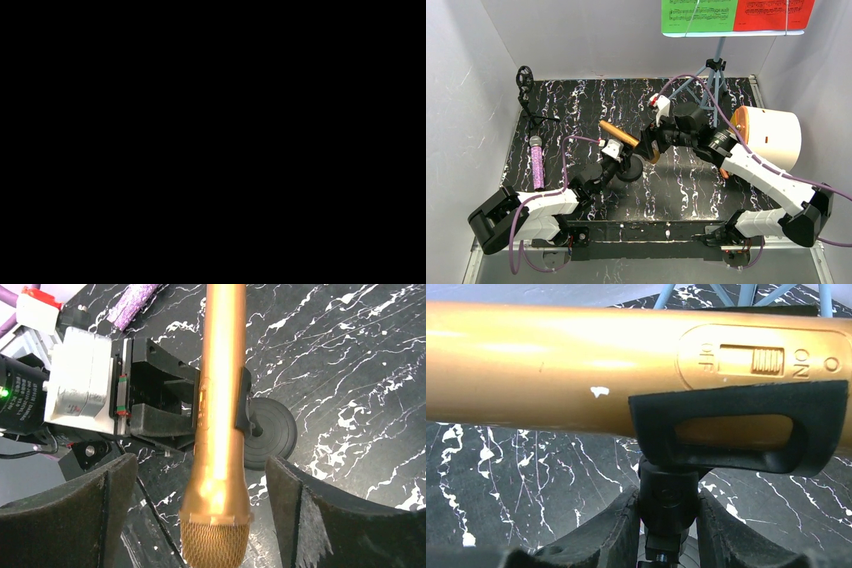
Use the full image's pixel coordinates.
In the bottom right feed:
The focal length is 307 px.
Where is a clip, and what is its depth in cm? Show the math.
Pixel: (740, 425)
Opposite edges: (637, 439), (841, 427)
Size in pixels = √((841 − 637)² + (439 − 427)²) = 204 px
Actual size ≈ 4.4 cm
Depth = focal length × actual size ÷ size in pixels = 307 × 4.4 ÷ 204 = 6.6 cm
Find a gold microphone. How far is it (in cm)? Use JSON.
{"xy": [591, 362], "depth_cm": 6.5}
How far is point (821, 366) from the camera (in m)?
0.062
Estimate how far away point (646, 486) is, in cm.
11.2
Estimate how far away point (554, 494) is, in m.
0.314
